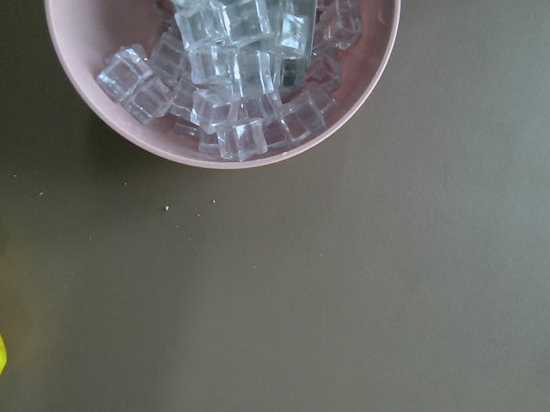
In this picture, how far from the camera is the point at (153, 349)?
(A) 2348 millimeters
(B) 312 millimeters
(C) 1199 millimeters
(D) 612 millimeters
(B)
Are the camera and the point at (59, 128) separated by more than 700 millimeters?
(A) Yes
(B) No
(B)
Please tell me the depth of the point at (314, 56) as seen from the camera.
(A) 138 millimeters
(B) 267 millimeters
(B)
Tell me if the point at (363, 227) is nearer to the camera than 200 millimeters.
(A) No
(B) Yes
(A)
